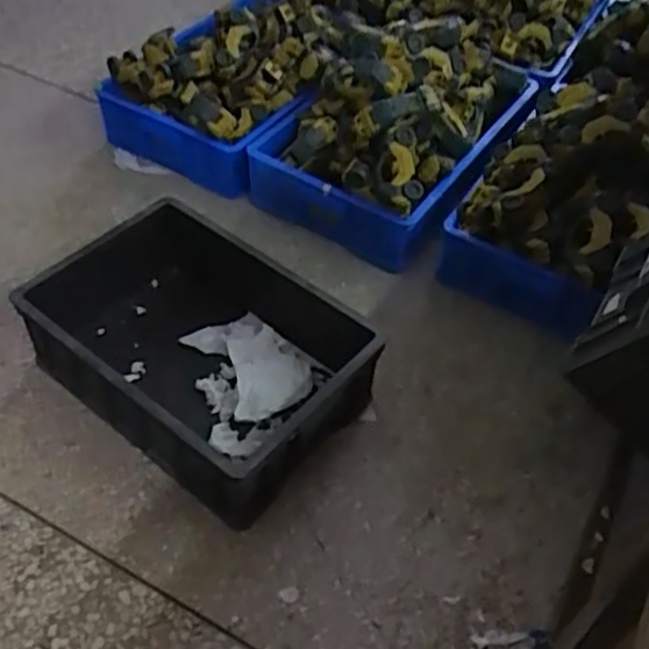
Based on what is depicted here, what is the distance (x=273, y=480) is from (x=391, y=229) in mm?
639

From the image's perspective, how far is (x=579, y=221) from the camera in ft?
4.54

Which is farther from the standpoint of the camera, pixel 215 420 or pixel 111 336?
pixel 111 336

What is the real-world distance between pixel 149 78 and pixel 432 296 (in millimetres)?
865

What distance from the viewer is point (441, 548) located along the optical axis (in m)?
1.16

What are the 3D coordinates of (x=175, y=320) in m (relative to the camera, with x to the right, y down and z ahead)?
(-0.296, -0.008, 1.488)

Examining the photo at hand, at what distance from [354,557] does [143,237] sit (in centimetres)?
69.3

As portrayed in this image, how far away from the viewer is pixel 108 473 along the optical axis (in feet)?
3.98

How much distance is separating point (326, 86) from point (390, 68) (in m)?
0.14

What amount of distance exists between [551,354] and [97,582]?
2.872 ft

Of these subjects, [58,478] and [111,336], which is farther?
[111,336]

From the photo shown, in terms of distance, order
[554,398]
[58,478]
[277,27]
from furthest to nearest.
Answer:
[277,27] → [554,398] → [58,478]

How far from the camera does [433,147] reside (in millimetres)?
1621

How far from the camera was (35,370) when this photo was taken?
1.36 meters

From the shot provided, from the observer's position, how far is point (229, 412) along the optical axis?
4.291ft

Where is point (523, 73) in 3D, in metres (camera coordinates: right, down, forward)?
(0.502, -0.631, 1.909)

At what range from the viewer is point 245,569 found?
1120mm

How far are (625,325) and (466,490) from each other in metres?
0.37

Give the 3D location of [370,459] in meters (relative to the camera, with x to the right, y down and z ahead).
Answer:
(0.076, 0.224, 1.250)

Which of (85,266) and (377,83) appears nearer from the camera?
(85,266)

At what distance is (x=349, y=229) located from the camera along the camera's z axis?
163.3cm

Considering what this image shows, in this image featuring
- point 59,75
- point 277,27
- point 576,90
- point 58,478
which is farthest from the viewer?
point 59,75

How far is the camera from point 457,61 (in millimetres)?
1749
